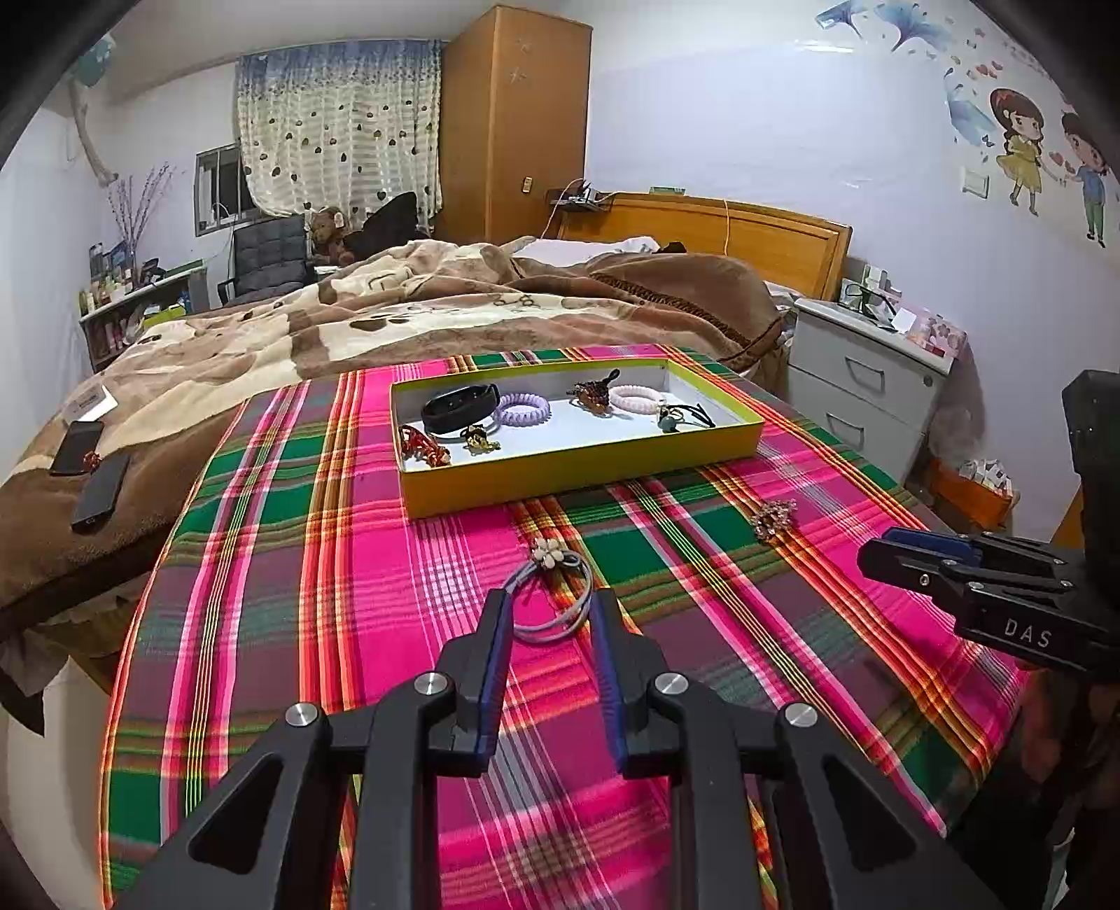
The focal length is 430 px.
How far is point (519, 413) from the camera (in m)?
0.348
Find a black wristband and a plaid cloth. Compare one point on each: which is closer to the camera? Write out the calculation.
Black wristband: pixel (468, 406), depth ≈ 32.5 cm
Plaid cloth: pixel (297, 582), depth ≈ 19.8 cm
Compare the depths: 19.8 < 32.5
Closer to the camera: plaid cloth
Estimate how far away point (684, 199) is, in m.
1.358
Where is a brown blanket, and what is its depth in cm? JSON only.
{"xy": [429, 298], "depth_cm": 104.7}
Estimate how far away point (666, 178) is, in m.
1.442
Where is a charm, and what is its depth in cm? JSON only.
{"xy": [476, 440], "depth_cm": 31.2}
